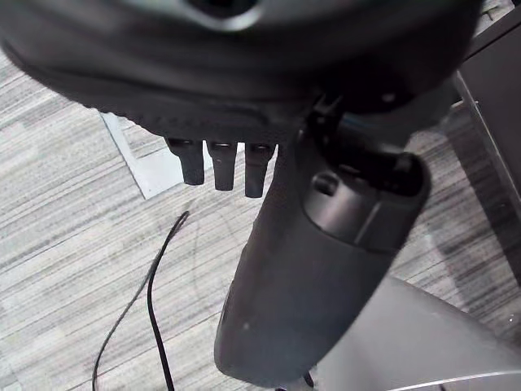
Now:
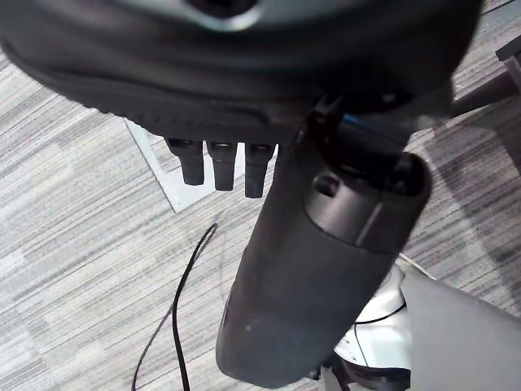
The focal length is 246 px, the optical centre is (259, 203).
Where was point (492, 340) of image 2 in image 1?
out of view
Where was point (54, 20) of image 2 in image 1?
on the gripper
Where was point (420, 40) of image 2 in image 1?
on the gripper
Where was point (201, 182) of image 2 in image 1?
on the gripper
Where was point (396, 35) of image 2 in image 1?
on the gripper
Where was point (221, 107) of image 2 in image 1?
on the gripper
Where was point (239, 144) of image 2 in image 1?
on the gripper
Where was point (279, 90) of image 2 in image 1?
on the gripper
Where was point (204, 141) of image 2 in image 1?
on the gripper
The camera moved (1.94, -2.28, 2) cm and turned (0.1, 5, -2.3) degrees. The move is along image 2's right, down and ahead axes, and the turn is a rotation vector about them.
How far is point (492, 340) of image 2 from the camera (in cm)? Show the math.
Match in image 1: out of view, so can't triangulate
Depth by eye ≈ 65.3 cm
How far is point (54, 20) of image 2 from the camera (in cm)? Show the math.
Match in image 1: it moves with the camera, so can't triangulate
Depth by eye ≈ 3.8 cm
